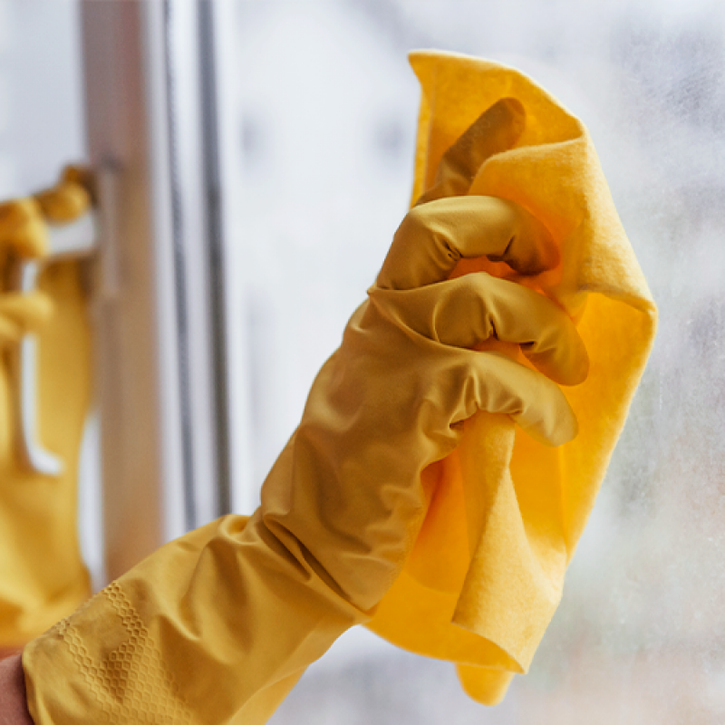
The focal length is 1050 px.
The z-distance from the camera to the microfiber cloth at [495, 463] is 15 inches.
